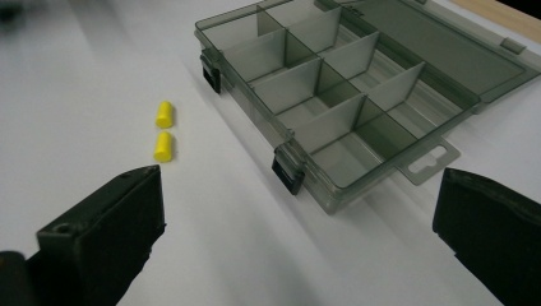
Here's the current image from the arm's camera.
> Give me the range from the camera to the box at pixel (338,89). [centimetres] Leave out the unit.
21.5
